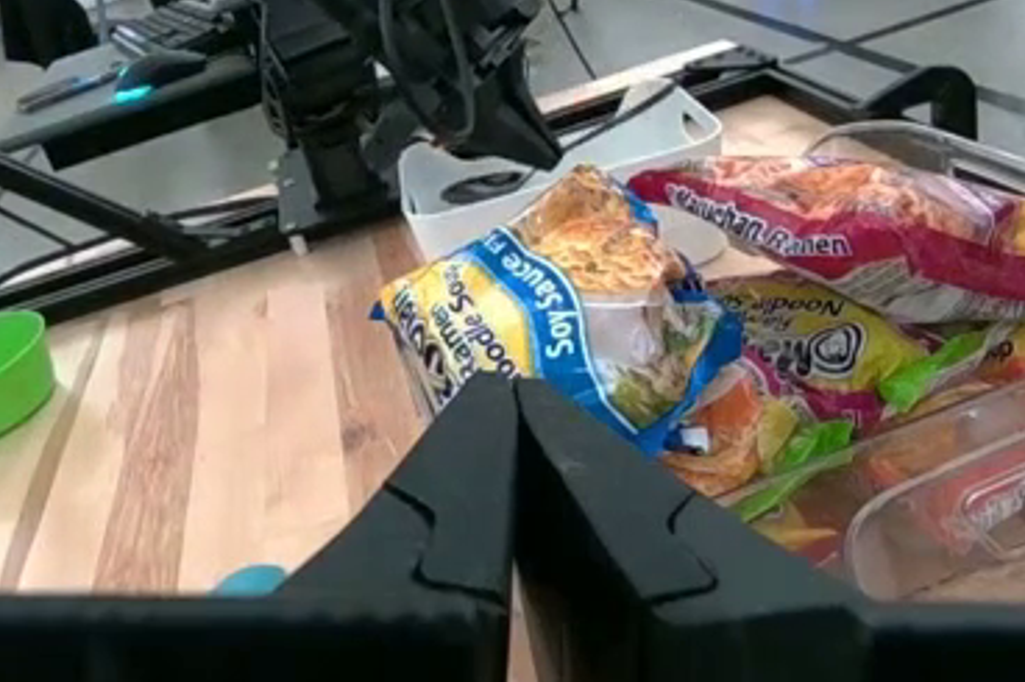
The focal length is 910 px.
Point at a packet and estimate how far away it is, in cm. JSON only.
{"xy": [945, 251], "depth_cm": 28.1}
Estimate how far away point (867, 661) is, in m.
0.035
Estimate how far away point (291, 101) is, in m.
0.700
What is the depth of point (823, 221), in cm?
29.4
